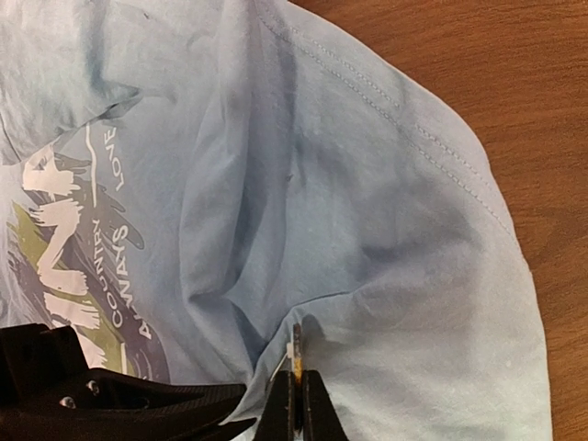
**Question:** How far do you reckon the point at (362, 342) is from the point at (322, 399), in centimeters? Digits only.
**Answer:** 5.7

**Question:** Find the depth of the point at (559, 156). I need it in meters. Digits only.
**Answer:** 0.097

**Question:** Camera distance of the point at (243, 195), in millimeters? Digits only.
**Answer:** 132

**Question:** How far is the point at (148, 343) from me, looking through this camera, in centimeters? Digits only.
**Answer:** 16.8

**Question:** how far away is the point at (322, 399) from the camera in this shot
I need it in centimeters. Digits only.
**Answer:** 7.3

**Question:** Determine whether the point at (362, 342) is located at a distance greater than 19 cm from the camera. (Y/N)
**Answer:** N.

